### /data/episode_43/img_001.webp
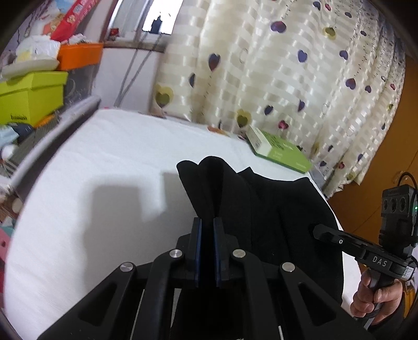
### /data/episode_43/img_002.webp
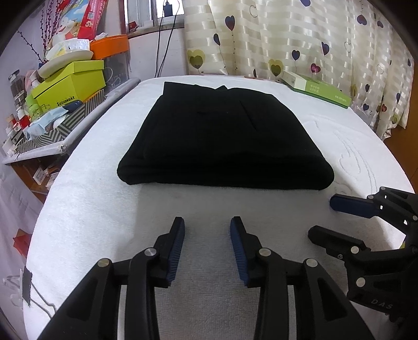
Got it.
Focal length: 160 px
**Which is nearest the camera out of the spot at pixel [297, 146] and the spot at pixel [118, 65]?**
spot at pixel [297, 146]

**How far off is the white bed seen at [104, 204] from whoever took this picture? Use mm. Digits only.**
137

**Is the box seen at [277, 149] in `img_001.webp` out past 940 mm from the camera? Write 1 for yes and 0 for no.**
0

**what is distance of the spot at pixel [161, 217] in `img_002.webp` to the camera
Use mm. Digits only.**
131

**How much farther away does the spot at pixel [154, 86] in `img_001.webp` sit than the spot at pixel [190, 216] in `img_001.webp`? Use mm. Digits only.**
253

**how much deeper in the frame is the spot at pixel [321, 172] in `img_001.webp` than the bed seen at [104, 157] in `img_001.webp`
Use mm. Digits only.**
543

